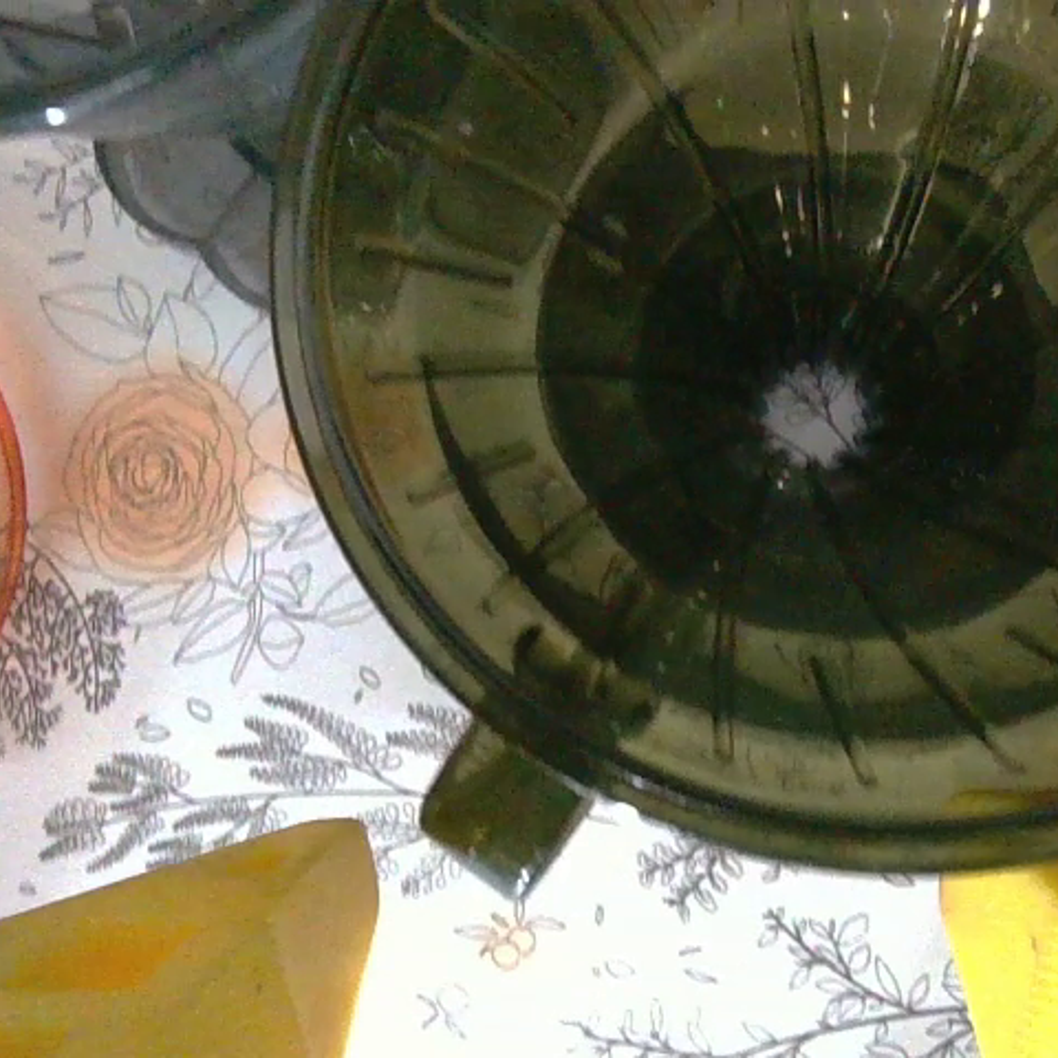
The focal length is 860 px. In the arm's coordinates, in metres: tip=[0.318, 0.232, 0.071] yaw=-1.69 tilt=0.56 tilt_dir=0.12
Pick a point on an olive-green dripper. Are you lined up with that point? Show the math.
Olive-green dripper: at (818, 397)
Where the gripper would land: (704, 767)
Gap right in the image ~ 0.022 m
Gap up in the image ~ 0.064 m
Image right, in the arm's axes = (cos(yaw), sin(yaw)) = (cos(-1.69), sin(-1.69)) = (-0.119, -0.993)
Image up, in the arm's axes = (-sin(yaw), cos(yaw)) = (0.993, -0.119)
Move = gap right * image right + gap up * image up = 0.022 * (-0.119, -0.993) + 0.064 * (0.993, -0.119) = (0.061, -0.029) m
New position = tip + move = (0.318, 0.232) + (0.061, -0.029) = (0.379, 0.203) m
Length of the move = sqrt(0.061**2 + (-0.029)**2) = 0.068 m
Lined up (within 0.02 m)? 0.068 >= 0.02, so no
